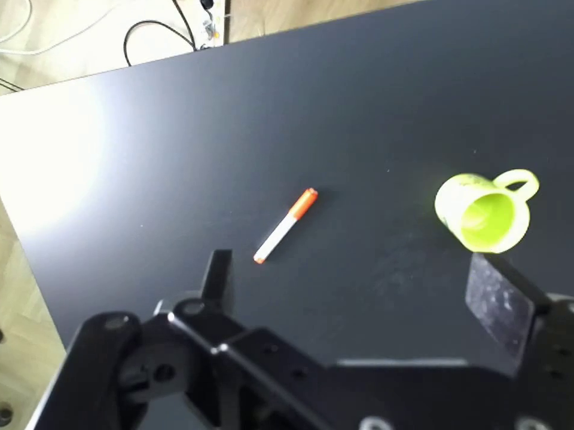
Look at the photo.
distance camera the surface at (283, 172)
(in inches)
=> Roughly 24.9 in
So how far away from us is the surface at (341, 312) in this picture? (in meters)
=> Roughly 0.705 m
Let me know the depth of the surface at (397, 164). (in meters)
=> Roughly 0.628 m
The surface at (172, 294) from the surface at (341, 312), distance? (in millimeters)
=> Roughly 273 mm
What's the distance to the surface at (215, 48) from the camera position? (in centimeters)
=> Roughly 58.6 cm
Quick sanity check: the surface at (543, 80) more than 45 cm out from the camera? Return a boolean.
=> True
